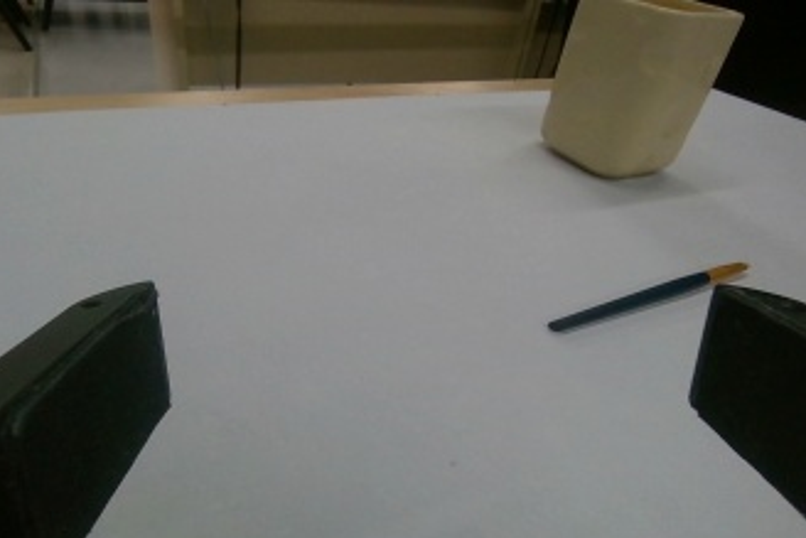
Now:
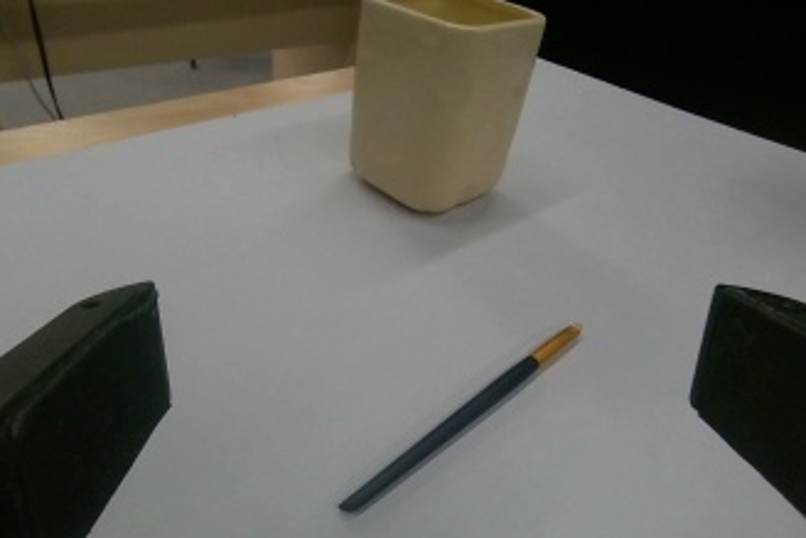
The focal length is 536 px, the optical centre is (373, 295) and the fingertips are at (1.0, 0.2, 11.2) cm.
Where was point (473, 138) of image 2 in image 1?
[662, 112]
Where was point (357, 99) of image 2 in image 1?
[560, 76]
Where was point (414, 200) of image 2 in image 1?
[597, 163]
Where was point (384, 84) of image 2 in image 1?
[589, 61]
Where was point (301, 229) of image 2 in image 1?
[499, 173]
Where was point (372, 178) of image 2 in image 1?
[560, 145]
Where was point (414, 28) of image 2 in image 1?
[627, 10]
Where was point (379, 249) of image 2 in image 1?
[565, 194]
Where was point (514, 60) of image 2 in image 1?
[711, 47]
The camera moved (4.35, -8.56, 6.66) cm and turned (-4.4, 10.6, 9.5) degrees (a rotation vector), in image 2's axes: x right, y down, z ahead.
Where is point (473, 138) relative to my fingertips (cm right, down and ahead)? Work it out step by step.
Match in image 1: (662, 112)
Lens distortion: small
With the camera's turn undone = (662, 112) rotated by (4.4, -10.6, -9.5) degrees = (517, 44)
Parallax in y = 44 - 138 = -94 px
Pixels from centre = 44 - 295 = -251 px
Depth = (focal length * move down - pixels from centre * move ahead) / parallax = (536 * (-8.56) - (-251) * 6.66) / (-94) = (-4588.16 - (-1671.66)) / (-94) = -2916.5 / (-94) = 31.0 cm
Right of the camera = (x - centre x) * depth / focal length = (473 - 373) * 31.0 / 536 = 5.8 cm
Down from the camera = (y - centre y) * depth / focal length = (138 - 295) * 31.0 / 536 = -9.1 cm
Offset = (right, down, depth) - fingertips = (5.8, -9.1, 31.0) - (1.0, 0.2, 11.2) = (4.8, -9.3, 19.8) cm
If I closed now, would that point be between the fingertips? no
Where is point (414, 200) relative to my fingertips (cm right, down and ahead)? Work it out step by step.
Match in image 1: (597, 163)
Lens distortion: small
With the camera's turn undone = (597, 163) rotated by (4.4, -10.6, -9.5) degrees = (465, 100)
Parallax in y = 100 - 200 = -100 px
Pixels from centre = 100 - 295 = -195 px
Depth = (focal length * move down - pixels from centre * move ahead) / parallax = (536 * (-8.56) - (-195) * 6.66) / (-100) = (-4588.16 - (-1298.7)) / (-100) = -3289.46 / (-100) = 32.9 cm
Right of the camera = (x - centre x) * depth / focal length = (414 - 373) * 32.9 / 536 = 2.5 cm
Down from the camera = (y - centre y) * depth / focal length = (200 - 295) * 32.9 / 536 = -5.8 cm
Offset = (right, down, depth) - fingertips = (2.5, -5.8, 32.9) - (1.0, 0.2, 11.2) = (1.5, -6.0, 21.7) cm
If I closed now, would that point be between the fingertips? no
